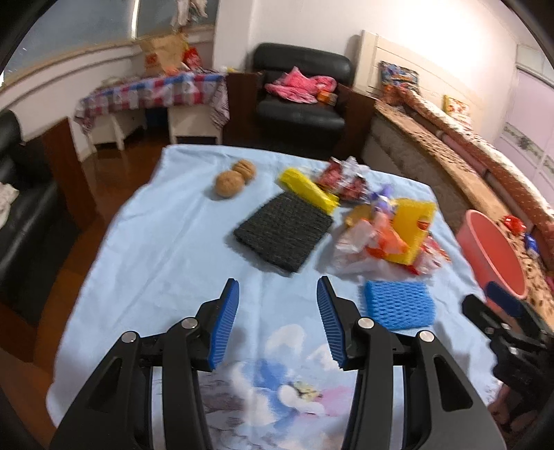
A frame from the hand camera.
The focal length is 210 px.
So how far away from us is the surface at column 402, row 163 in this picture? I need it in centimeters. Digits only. 88.3
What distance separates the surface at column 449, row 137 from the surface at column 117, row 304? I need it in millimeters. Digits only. 1367
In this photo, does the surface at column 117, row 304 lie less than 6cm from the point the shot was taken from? No
